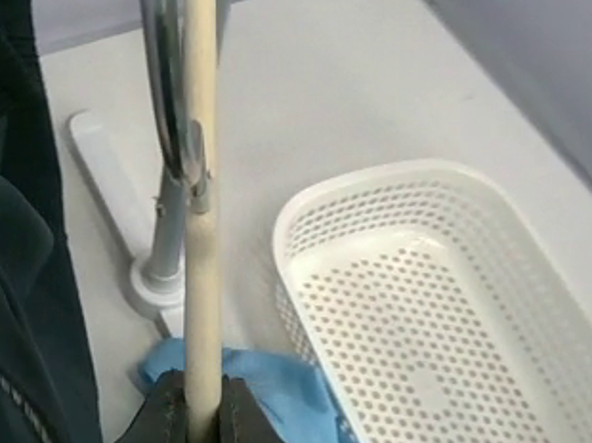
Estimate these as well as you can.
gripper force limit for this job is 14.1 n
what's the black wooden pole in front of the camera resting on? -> the pole is actually pale tan, not black
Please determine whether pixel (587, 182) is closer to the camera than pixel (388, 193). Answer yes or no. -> No.
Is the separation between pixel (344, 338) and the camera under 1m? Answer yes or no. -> Yes.
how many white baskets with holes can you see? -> just one
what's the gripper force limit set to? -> the gripper force limit is 14.1 n.
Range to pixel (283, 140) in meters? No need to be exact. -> 0.77
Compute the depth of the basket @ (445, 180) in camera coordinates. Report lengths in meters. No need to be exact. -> 0.69
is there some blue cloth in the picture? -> yes, there's a blue cloth near the bottom.
